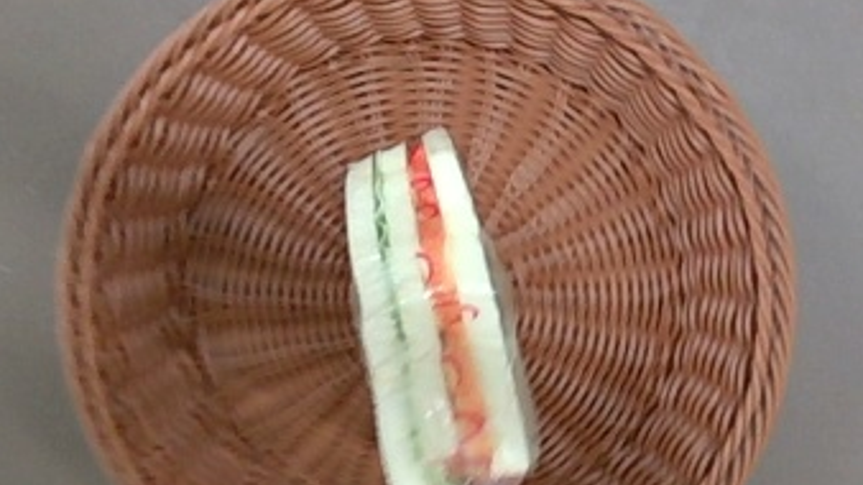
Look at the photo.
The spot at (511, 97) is 1.7 cm above the table.
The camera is 43.8 cm above the table.
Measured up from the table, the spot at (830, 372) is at 0.0 cm.
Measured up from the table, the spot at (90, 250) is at 5.6 cm.
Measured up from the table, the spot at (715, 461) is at 5.8 cm.
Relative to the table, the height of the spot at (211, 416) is 1.8 cm.
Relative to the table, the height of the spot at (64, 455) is 0.0 cm.
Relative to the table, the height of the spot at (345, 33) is 2.7 cm.
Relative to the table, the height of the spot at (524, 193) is 2.2 cm.
